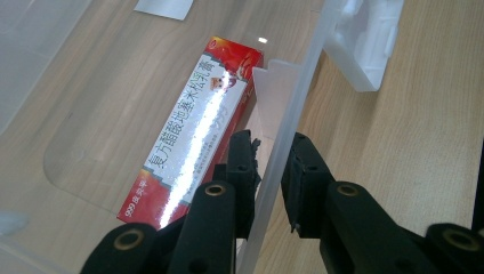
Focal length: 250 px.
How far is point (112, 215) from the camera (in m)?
0.185
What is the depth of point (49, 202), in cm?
19.5
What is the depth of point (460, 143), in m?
0.175
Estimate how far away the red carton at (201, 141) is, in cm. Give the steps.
Real size ≈ 4.5 cm
Edges: (165, 122), (223, 152)
Size in pixels = sqrt((223 - 165)^2 + (152 - 122)^2) = 65 px
Depth = focal length * real size / size in pixels = 250 * 4.5 / 65 = 17.3 cm
